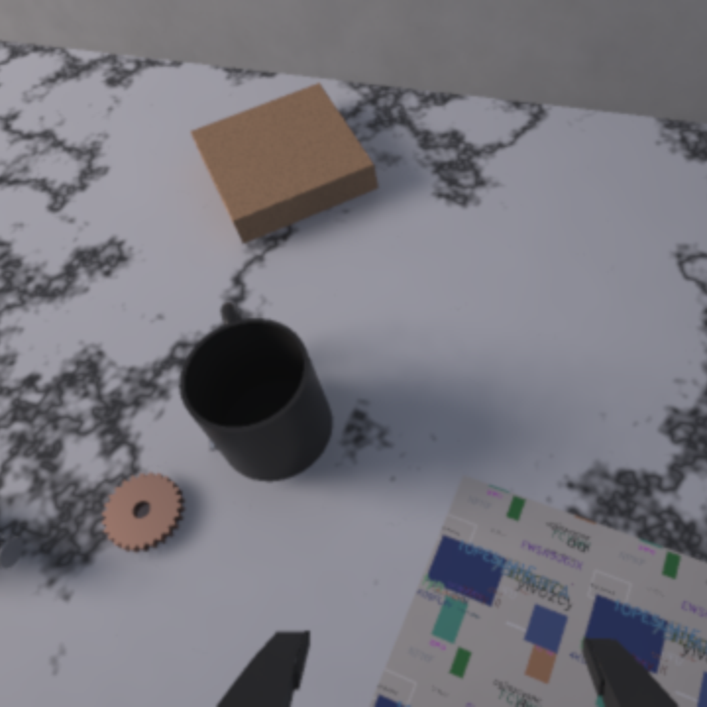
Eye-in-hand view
- What left-right shift would put the TCP in line with the gear? Give it in centimeters. Use signs: + is left.
= +18.0
- How far is it from the fingertips to the mug? Give it in centimeters.
= 35.7
- Along the line the hand is pointing, how far ahead of the fingertips does the gear lie? Give it in centimeters.
= 26.6
